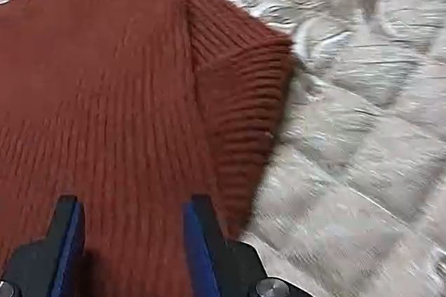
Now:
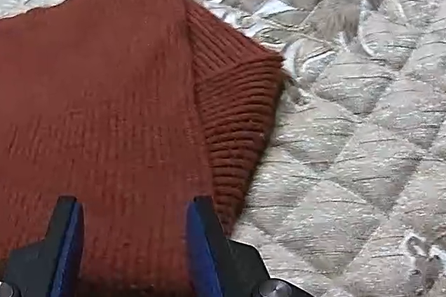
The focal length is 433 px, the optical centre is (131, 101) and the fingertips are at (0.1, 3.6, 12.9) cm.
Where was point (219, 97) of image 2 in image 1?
[222, 87]
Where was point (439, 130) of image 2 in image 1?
out of view
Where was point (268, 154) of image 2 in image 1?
[276, 153]
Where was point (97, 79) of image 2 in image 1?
[93, 67]
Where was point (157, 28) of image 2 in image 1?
[154, 9]
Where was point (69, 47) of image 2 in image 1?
[64, 33]
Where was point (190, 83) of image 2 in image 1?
[190, 71]
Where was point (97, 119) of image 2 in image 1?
[94, 111]
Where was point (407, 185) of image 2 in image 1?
[435, 191]
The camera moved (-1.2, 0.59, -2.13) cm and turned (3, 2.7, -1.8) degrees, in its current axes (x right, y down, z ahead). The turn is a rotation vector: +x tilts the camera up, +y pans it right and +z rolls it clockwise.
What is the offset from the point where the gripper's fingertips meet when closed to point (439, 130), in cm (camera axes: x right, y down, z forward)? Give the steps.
Same point in image 1: out of view, so can't triangulate
Depth ≈ 13.8 cm
Right of the camera ≈ 12.1 cm
Down from the camera ≈ 1.1 cm
Offset = (right, down, depth) - fingertips = (12.1, 1.1, 13.8) - (0.1, 3.6, 12.9) = (12.0, -2.5, 0.9) cm
Is that point where the fingertips would close? no
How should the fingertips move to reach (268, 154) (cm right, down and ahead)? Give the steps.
Same point in image 1: (276, 153)
Lens distortion: small
Corrected for the turn = (276, 153) rotated by (-3, -2.7, 1.8) degrees = (253, 179)
Shift in y = 179 - 154 = 25 px
Pixels from centre = 179 - 101 = 78 px
Depth = (focal length * move down - pixels from centre * move ahead) / shift = (433 * 0.59 - 78 * (-2.13)) / 25 = (255.47 - (-166.14)) / 25 = 421.61 / 25 = 16.9 cm
Right of the camera ≈ 5.5 cm
Down from the camera ≈ 2.1 cm
Offset = (right, down, depth) - fingertips = (5.5, 2.1, 16.9) - (0.1, 3.6, 12.9) = (5.4, -1.5, 4.0) cm
Is that point where the fingertips would close? no
